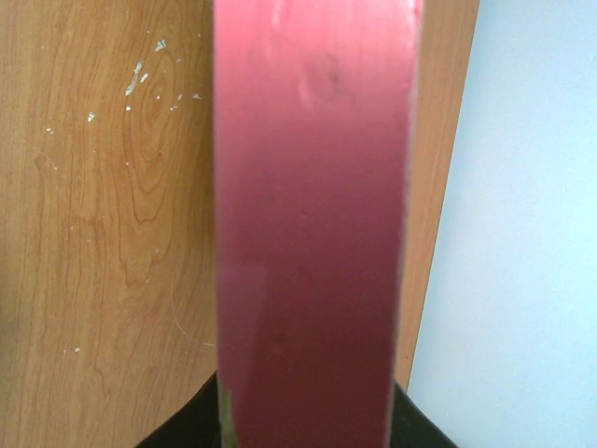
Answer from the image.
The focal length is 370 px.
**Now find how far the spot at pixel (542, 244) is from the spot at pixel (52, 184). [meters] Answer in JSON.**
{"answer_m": 0.700}

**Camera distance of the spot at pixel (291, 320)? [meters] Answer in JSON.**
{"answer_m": 0.057}

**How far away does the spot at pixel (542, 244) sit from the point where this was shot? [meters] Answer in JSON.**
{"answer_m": 0.618}

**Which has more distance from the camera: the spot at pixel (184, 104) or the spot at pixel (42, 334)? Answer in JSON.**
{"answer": "spot at pixel (184, 104)"}

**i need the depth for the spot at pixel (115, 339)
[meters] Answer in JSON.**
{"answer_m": 0.342}

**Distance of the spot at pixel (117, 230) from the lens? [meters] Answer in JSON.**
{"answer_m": 0.330}

